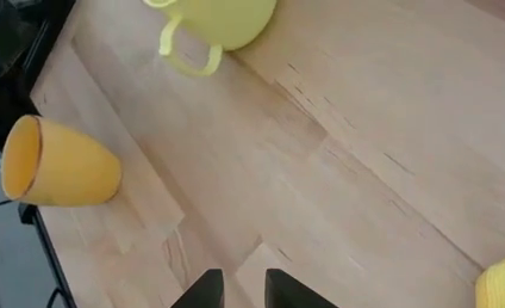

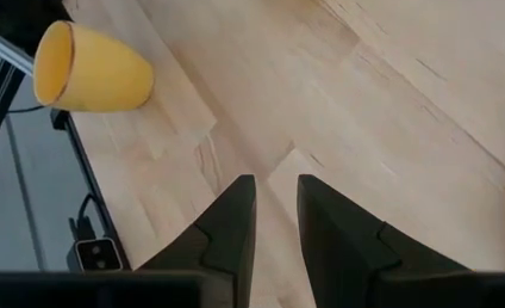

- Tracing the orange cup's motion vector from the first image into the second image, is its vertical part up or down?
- up
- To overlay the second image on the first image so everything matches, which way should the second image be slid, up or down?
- down
